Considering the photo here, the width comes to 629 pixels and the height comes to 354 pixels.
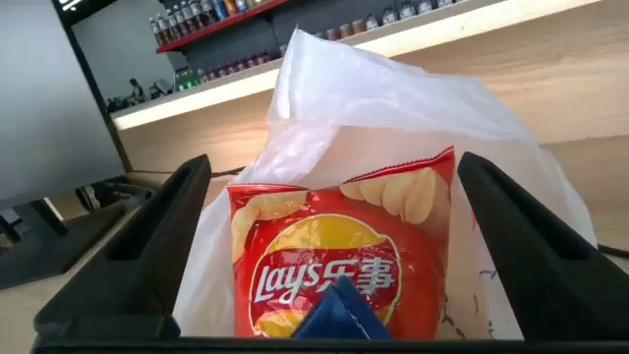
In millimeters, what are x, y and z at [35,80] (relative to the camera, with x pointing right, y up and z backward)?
(-350, 120, -397)

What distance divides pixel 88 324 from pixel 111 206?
67.2 cm

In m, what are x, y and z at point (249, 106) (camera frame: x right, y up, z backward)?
(-0.093, 0.098, -0.451)

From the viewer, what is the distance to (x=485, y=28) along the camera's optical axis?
263 mm

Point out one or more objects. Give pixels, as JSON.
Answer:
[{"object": "blue packet", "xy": [339, 315]}, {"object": "chips bag", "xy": [325, 265]}]

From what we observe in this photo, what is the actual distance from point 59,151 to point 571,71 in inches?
23.81

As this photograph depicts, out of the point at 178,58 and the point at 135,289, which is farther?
the point at 178,58

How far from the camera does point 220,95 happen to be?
0.39 meters

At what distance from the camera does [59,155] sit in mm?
432

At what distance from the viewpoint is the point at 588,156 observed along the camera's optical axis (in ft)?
1.01

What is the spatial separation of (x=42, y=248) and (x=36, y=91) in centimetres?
29.4

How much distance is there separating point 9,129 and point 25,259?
236 mm

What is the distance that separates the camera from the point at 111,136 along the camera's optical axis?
16.92 inches

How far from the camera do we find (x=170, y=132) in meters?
0.53

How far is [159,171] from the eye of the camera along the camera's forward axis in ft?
1.97

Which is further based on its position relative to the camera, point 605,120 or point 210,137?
point 210,137

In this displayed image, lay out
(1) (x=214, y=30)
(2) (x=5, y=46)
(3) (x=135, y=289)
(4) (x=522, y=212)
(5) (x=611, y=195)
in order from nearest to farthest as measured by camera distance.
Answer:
(3) (x=135, y=289) → (4) (x=522, y=212) → (5) (x=611, y=195) → (2) (x=5, y=46) → (1) (x=214, y=30)

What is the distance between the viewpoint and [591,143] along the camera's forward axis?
0.32 m
